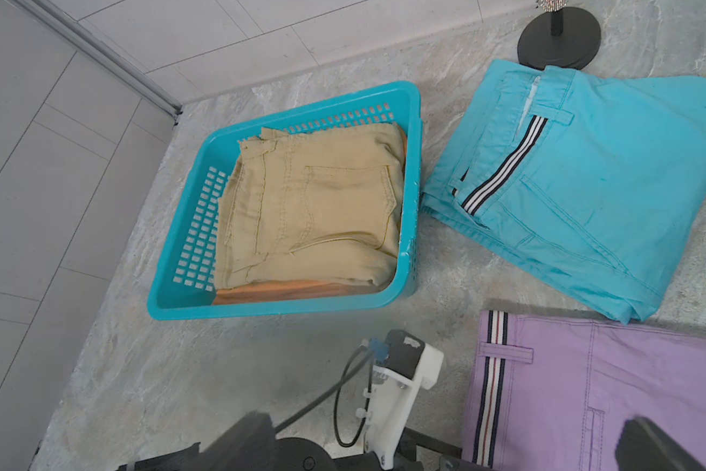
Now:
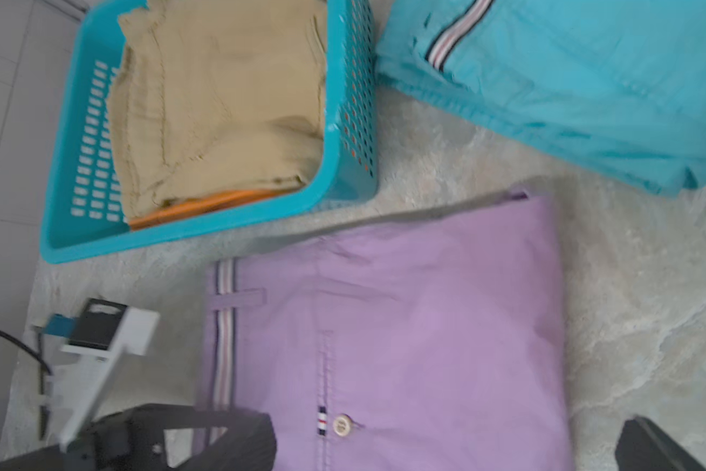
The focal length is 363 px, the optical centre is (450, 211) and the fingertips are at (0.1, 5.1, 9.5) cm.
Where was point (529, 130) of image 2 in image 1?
[530, 263]
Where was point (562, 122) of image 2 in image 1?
[553, 264]
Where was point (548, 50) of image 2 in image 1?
[545, 213]
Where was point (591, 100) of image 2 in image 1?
[572, 253]
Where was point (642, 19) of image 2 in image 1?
[605, 206]
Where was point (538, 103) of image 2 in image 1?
[537, 249]
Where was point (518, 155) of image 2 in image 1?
[521, 278]
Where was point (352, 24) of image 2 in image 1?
[418, 181]
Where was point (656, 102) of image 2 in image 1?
[612, 262]
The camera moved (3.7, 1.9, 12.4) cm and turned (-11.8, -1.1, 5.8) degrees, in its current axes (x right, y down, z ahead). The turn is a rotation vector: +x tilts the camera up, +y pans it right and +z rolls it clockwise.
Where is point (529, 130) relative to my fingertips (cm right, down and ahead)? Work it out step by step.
Match in image 1: (530, 263)
Lens distortion: small, but non-square pixels can throw off triangulation
Depth ~ 26.9 cm
Right of the camera ~ 5.8 cm
Down from the camera ~ -5.6 cm
From the fingertips = (right, down, depth) - fingertips = (5.8, -5.6, 26.9) - (0.1, 5.1, 9.5) = (5.7, -10.7, 17.4) cm
Between the fingers? no
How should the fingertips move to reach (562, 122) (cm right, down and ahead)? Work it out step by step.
Match in image 1: (553, 264)
Lens distortion: small, but non-square pixels can throw off triangulation
Depth ~ 24.1 cm
Right of the camera ~ 7.5 cm
Down from the camera ~ -5.5 cm
From the fingertips = (right, down, depth) - fingertips = (7.5, -5.5, 24.1) - (0.1, 5.1, 9.5) = (7.4, -10.6, 14.6) cm
Between the fingers? no
